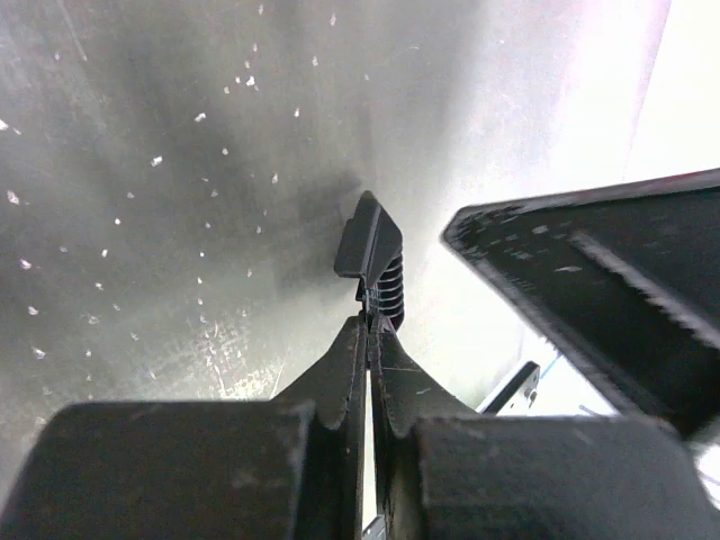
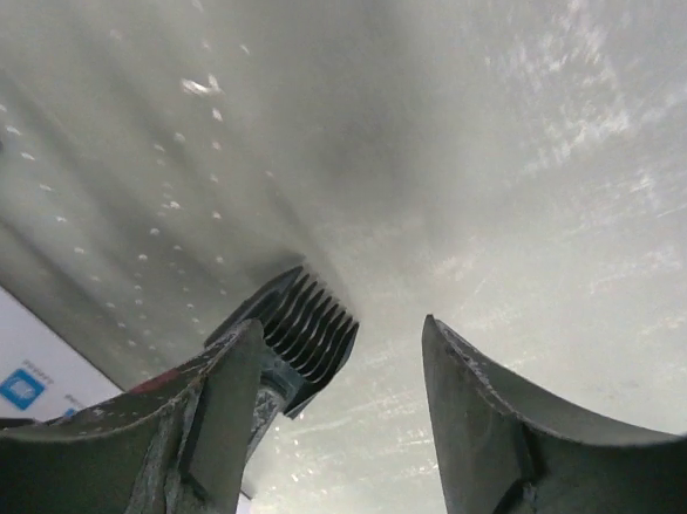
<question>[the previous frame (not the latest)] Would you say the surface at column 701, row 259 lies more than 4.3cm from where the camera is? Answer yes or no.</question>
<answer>yes</answer>
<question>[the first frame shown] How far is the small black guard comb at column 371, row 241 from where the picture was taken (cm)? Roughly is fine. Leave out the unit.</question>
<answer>13</answer>
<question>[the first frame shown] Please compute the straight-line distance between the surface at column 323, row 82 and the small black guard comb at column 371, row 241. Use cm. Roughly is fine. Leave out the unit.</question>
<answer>5</answer>
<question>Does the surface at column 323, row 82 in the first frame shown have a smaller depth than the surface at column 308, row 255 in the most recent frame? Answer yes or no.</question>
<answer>yes</answer>
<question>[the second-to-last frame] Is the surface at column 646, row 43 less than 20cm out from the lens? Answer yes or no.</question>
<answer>no</answer>
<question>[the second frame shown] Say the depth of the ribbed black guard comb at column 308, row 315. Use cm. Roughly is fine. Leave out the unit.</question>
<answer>18</answer>
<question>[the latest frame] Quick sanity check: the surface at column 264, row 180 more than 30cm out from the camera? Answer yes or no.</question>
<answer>no</answer>
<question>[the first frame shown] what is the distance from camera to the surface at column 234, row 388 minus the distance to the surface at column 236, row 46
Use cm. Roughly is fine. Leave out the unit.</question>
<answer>5</answer>
